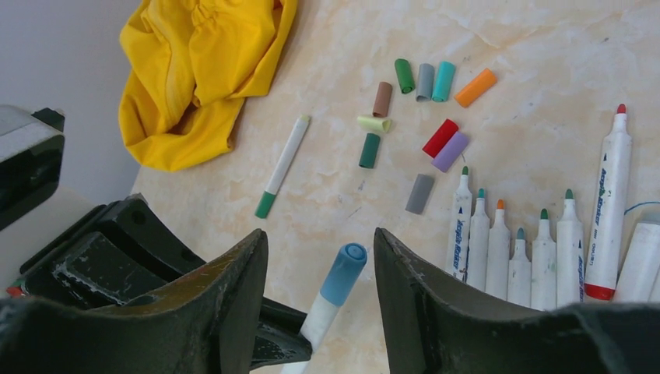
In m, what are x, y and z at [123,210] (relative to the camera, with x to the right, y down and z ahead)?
(-0.102, 0.011, 0.165)

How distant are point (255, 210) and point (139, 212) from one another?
0.715ft

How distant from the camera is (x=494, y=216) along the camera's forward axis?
228 mm

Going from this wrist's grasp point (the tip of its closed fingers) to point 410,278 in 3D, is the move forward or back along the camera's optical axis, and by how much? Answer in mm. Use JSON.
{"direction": "back", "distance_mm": 58}

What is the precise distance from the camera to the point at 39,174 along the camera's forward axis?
142 millimetres

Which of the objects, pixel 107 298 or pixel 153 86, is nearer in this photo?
pixel 107 298

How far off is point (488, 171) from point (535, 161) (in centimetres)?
2.9

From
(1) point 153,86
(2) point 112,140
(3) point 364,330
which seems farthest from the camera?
(2) point 112,140

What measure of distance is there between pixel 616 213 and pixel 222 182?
40.2cm

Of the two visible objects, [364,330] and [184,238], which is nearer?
[364,330]

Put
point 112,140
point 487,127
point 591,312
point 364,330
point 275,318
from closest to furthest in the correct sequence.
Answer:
point 591,312 → point 275,318 → point 487,127 → point 364,330 → point 112,140

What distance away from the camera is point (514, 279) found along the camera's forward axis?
7.99 inches

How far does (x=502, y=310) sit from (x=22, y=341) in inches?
2.75

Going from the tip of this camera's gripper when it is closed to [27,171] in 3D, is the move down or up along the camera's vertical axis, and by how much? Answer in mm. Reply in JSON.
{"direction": "up", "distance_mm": 28}

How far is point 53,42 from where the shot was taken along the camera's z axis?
542mm

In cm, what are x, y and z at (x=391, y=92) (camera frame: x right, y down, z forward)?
(5.6, -8.8, 30.5)

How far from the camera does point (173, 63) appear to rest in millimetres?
448

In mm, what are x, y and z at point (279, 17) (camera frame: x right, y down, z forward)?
(-60, -205, 401)

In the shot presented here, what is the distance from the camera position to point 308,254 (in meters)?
0.324

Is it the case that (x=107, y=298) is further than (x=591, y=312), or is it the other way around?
(x=107, y=298)

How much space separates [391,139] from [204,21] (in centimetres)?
31.5

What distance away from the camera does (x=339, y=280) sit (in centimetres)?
14.9

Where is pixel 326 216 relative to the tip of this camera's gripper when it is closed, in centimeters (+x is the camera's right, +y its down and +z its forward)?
(0.0, 0.6, 17.2)

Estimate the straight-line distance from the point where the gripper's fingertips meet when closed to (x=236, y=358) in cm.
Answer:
6.6

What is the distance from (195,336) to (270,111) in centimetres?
37.9

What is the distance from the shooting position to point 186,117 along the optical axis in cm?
52.3

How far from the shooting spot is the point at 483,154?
0.793ft
